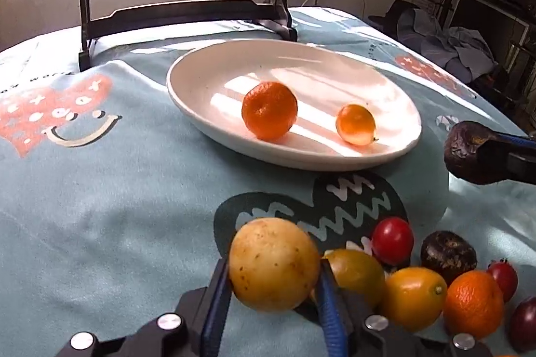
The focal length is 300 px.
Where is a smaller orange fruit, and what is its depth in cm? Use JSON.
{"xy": [356, 125], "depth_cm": 23.8}
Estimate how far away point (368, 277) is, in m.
0.139
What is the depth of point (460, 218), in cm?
21.7
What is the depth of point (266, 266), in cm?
10.1
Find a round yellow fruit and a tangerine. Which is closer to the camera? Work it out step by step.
Round yellow fruit: at (273, 258), depth ≈ 10.2 cm
Tangerine: at (474, 308), depth ≈ 12.9 cm
Depths: 10.2 < 12.9
Answer: round yellow fruit
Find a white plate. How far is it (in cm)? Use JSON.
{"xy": [208, 82], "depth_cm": 29.9}
